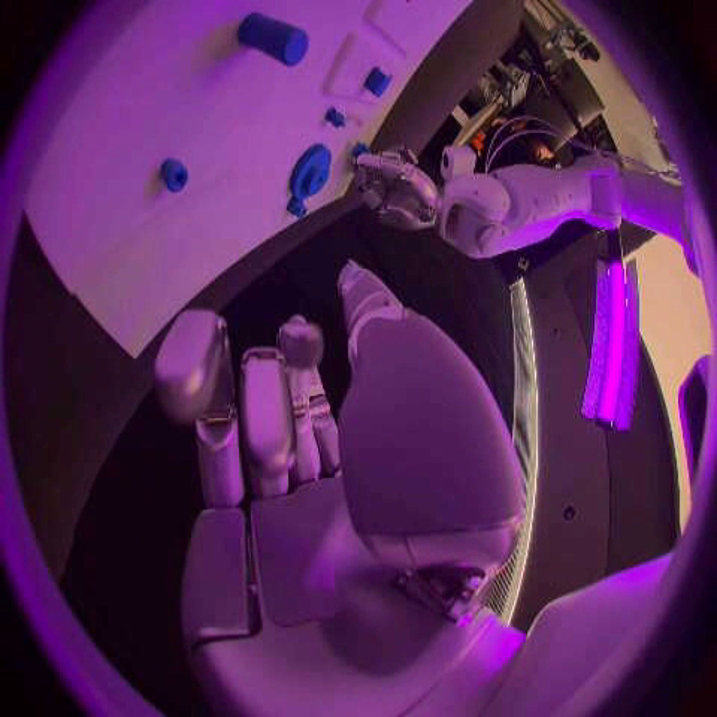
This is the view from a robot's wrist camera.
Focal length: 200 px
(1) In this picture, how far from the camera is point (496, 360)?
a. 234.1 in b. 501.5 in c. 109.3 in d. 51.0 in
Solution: d
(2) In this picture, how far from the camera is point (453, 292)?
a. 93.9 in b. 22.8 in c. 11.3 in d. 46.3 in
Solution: d
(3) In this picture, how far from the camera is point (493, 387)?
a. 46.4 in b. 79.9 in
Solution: a
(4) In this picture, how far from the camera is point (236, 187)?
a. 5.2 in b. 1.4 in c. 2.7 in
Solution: a
